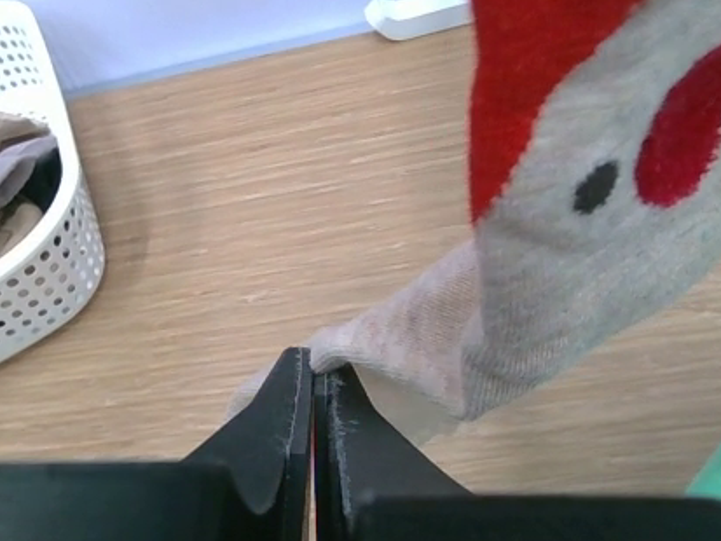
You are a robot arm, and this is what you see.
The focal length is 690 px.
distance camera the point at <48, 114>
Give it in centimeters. 59.4 cm
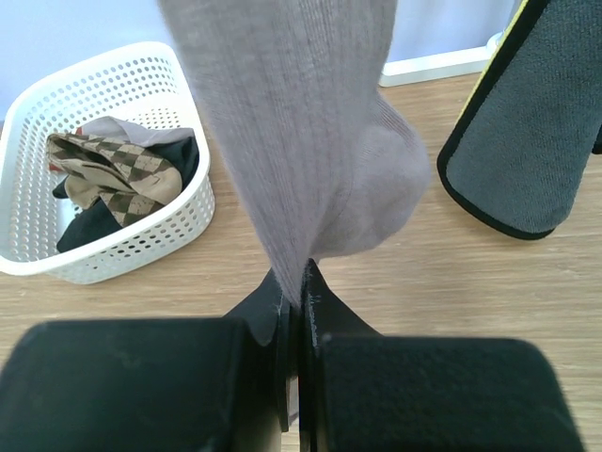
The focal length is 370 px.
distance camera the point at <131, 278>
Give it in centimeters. 41.2 cm
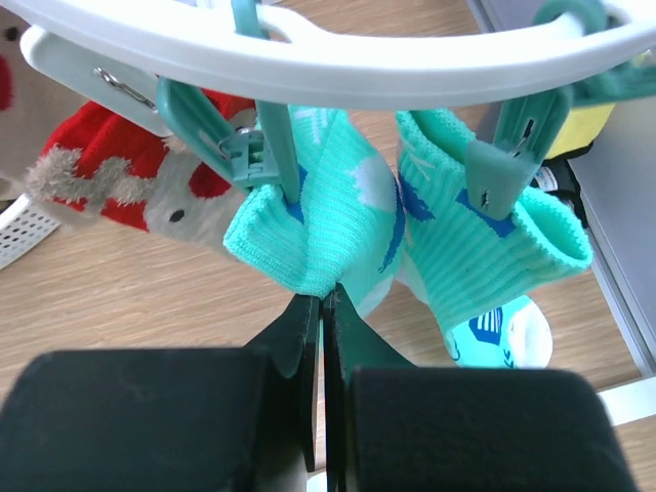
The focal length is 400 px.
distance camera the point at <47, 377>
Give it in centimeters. 3.3 cm
